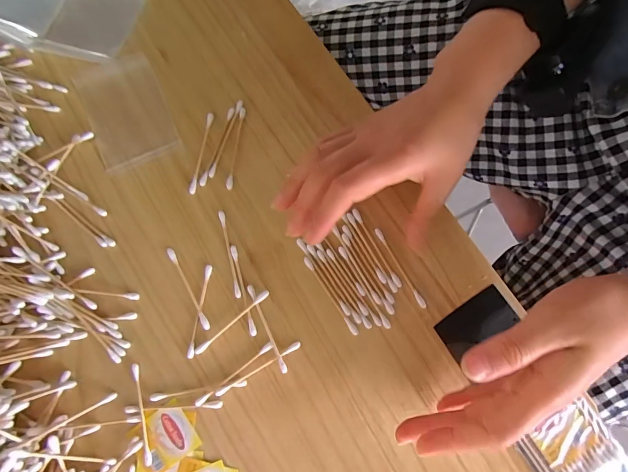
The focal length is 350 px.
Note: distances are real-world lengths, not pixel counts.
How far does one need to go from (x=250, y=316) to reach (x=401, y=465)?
156mm

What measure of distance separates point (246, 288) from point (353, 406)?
12.1 cm

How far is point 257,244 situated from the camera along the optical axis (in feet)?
0.932

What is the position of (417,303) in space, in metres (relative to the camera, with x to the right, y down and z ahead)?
(0.081, 0.053, 0.274)

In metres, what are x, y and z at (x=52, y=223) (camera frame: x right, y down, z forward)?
(-0.211, -0.010, 0.285)

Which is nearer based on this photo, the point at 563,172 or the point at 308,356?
the point at 308,356

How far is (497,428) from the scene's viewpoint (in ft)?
0.632

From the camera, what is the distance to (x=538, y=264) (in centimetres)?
34.6

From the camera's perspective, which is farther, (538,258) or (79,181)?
(538,258)

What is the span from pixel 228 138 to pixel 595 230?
1.068ft

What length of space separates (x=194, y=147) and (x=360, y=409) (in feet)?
0.821

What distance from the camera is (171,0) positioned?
33.2cm

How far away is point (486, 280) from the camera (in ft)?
0.919

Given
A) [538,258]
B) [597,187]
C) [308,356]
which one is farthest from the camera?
[538,258]

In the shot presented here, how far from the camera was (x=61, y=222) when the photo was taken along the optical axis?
0.939ft

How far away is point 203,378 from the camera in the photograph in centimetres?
26.6

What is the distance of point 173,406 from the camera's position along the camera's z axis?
0.860 ft

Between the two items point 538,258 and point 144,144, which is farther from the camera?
point 538,258

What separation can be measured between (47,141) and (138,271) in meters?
0.143

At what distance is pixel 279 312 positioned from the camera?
0.274 meters

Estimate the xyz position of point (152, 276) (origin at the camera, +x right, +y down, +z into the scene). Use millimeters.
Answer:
(-128, 32, 281)

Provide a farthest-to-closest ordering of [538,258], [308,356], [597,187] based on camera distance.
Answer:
[538,258] → [597,187] → [308,356]

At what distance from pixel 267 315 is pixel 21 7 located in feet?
1.171
